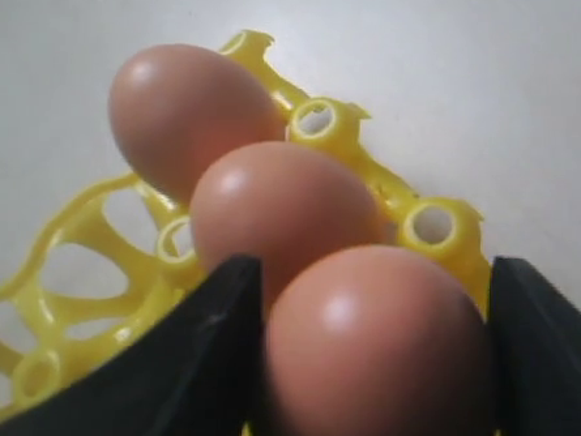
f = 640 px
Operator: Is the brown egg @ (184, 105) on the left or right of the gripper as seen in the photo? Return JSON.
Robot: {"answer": "left"}
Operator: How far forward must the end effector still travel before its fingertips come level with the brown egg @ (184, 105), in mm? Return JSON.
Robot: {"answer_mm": 55}
